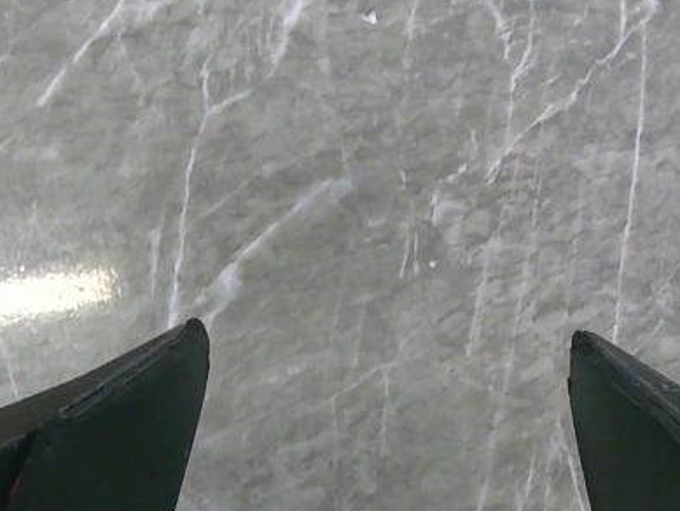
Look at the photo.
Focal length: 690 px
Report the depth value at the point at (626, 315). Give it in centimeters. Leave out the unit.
44.9
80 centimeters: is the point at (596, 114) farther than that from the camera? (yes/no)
No.
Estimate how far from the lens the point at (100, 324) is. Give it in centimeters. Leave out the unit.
35.9
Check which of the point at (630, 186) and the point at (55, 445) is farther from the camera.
point at (630, 186)
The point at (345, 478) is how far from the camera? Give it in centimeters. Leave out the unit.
38.0
